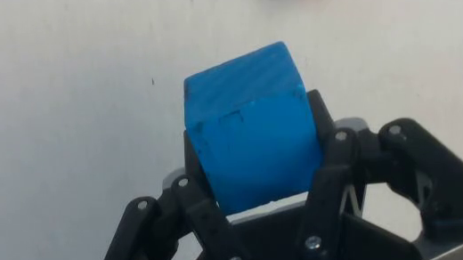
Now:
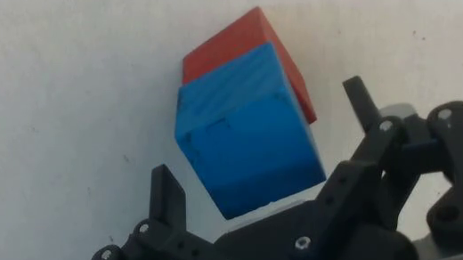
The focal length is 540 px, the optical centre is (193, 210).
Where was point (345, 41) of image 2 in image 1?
out of view
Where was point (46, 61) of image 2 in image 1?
out of view
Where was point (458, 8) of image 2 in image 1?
out of view
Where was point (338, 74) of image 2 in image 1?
out of view
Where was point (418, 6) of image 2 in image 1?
out of view
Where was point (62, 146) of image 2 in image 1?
out of view
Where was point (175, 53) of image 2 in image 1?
out of view
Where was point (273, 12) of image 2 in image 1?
out of view
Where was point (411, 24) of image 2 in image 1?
out of view
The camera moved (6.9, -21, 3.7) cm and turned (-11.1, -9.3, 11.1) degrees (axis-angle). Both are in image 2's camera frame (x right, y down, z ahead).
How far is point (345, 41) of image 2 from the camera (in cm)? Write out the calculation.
Same point in image 1: out of view, so can't triangulate
Depth ≈ 29.5 cm
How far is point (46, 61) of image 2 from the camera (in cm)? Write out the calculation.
Same point in image 1: out of view, so can't triangulate
Depth ≈ 30.6 cm
